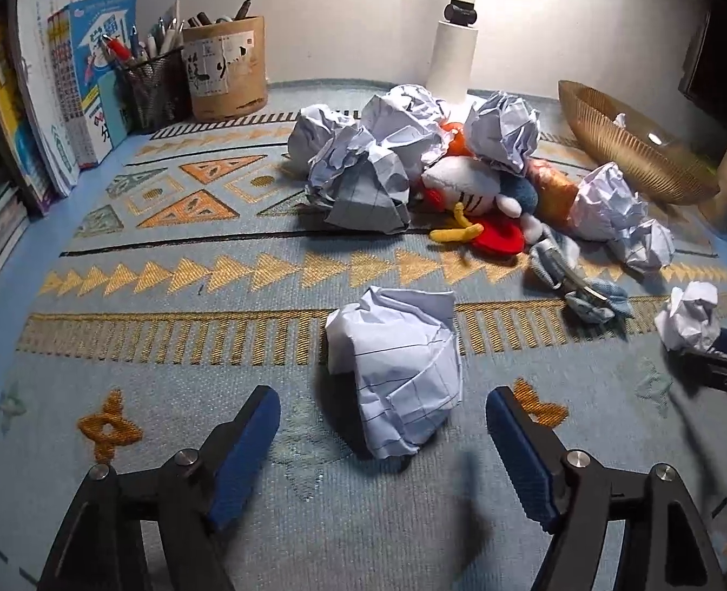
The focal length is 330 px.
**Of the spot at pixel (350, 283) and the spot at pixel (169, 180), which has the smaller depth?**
That's the spot at pixel (350, 283).

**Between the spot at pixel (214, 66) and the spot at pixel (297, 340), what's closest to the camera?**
The spot at pixel (297, 340) is closer.

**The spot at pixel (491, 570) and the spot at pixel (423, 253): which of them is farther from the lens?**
It would be the spot at pixel (423, 253).

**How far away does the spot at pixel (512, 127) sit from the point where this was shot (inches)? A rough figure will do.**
It's 7 inches away.

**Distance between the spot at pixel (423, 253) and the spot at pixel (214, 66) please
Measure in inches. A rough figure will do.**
They're about 12 inches apart.

